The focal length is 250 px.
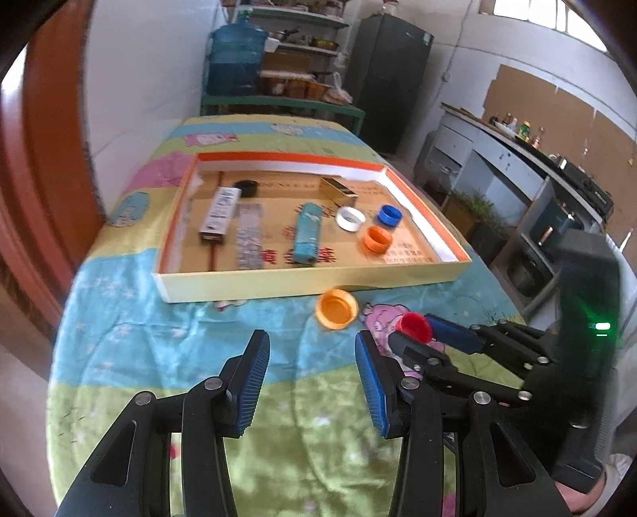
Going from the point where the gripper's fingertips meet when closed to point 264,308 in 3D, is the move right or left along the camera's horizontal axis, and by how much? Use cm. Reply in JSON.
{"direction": "left", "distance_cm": 3.6}

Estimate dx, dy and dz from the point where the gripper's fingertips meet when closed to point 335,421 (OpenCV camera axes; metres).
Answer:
(0.014, 0.059, 0.003)

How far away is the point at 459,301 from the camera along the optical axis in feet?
0.761

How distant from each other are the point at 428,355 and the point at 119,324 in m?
0.219

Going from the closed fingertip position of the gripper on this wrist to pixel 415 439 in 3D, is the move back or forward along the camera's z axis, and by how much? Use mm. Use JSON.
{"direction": "back", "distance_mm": 80}

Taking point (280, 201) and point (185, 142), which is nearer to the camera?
point (280, 201)

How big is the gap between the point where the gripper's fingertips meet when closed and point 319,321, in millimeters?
53

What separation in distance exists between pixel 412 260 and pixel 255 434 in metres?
0.227

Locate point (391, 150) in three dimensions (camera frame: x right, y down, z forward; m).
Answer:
(0.795, -1.253, 2.214)

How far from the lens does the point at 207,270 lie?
19.3 centimetres

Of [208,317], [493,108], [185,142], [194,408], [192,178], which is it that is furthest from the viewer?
[493,108]

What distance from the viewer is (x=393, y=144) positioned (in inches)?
85.25

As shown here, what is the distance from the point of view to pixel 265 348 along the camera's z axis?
110 mm

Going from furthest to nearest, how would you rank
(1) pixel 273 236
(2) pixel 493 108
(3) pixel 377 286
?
(2) pixel 493 108 > (1) pixel 273 236 > (3) pixel 377 286

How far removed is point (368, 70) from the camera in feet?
5.020

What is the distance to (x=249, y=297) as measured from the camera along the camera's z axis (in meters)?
0.180

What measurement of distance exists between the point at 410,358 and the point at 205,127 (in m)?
0.626

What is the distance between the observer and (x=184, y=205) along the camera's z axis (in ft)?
0.740

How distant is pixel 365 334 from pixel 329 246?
14.1 cm

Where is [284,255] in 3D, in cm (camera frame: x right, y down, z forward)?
(-2.7, -1.5, 22.3)

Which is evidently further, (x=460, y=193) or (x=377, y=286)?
(x=460, y=193)

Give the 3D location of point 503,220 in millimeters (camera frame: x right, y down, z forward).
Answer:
(1095, -299, 1089)

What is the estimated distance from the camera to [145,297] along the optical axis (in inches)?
6.33

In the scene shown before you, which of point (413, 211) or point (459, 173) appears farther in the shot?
point (459, 173)

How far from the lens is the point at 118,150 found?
0.728 feet

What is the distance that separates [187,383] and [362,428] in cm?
11.5

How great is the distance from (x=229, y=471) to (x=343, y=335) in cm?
12.5
